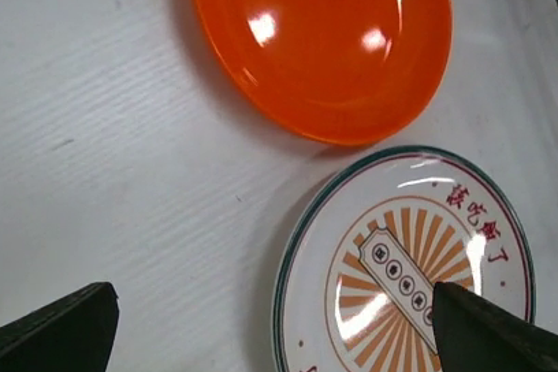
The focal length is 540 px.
Find the orange plate. Give the pixel, then the depth in cm.
Answer:
(322, 10), 27.0 cm
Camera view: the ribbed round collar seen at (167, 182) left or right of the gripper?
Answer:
This photo doesn't show any ribbed round collar.
